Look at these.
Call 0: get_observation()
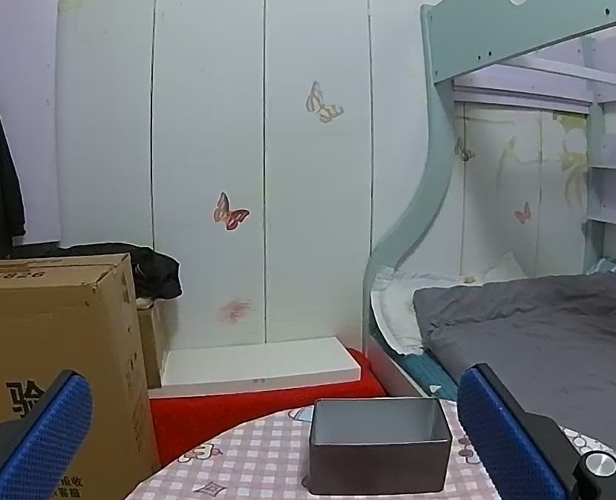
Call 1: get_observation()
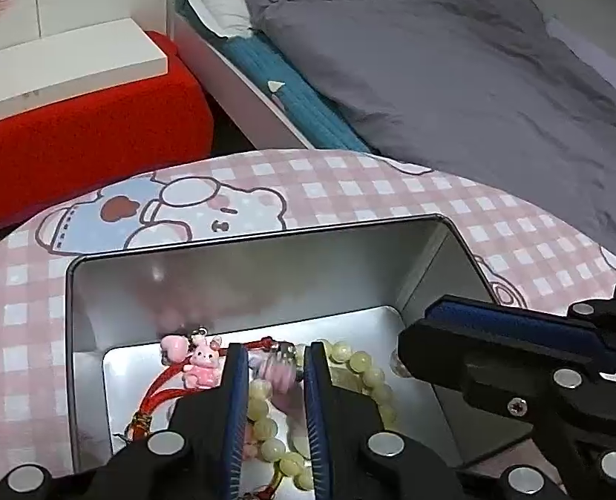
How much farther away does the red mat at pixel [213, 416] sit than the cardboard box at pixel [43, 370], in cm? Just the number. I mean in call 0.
46
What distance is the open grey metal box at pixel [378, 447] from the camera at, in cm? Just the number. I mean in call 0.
41
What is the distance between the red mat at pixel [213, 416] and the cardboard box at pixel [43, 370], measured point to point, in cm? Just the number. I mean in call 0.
59
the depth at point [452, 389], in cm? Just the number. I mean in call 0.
119
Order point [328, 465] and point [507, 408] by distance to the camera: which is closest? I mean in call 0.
point [507, 408]
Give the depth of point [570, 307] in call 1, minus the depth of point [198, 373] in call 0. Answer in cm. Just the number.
-129
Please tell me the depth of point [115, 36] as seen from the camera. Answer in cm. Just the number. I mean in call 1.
102
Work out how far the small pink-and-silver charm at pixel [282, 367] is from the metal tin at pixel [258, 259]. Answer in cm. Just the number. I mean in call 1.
5
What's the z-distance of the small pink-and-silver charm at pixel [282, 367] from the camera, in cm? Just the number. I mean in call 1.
19
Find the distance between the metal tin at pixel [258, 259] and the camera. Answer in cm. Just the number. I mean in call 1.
16
